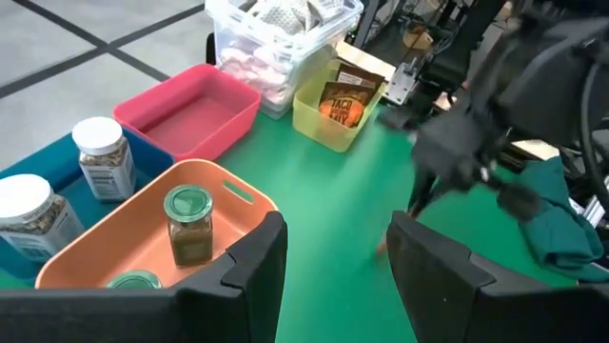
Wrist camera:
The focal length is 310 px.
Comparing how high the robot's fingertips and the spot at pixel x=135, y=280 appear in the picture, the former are higher.
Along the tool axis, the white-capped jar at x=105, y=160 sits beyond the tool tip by 22.8 centimeters.
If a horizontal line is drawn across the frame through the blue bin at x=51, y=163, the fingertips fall below it.
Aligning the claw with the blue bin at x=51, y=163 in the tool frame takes 31.8 centimeters left and 5.7 centimeters down.
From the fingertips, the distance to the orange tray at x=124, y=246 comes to 32.1 centimeters.
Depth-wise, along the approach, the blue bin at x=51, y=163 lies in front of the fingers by 25.1 centimeters.
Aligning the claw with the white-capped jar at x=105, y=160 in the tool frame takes 23.7 centimeters left and 4.6 centimeters down.
